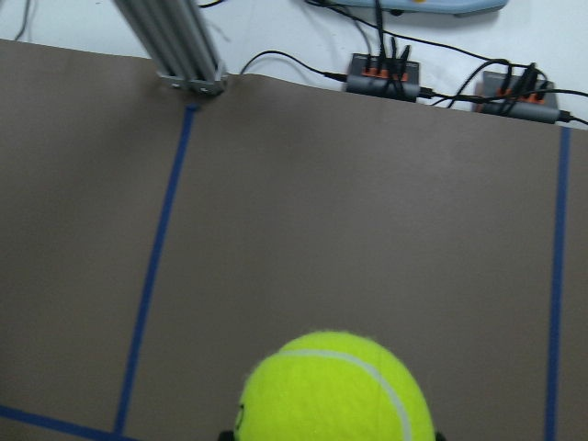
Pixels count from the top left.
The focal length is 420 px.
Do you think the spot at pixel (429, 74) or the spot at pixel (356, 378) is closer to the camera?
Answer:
Should be the spot at pixel (356, 378).
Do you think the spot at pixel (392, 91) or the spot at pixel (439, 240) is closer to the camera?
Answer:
Should be the spot at pixel (439, 240).
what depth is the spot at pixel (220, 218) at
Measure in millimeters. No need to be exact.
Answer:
About 448 mm.
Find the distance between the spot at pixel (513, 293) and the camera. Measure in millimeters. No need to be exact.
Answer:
About 416 mm.
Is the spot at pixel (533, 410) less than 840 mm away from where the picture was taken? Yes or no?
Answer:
yes
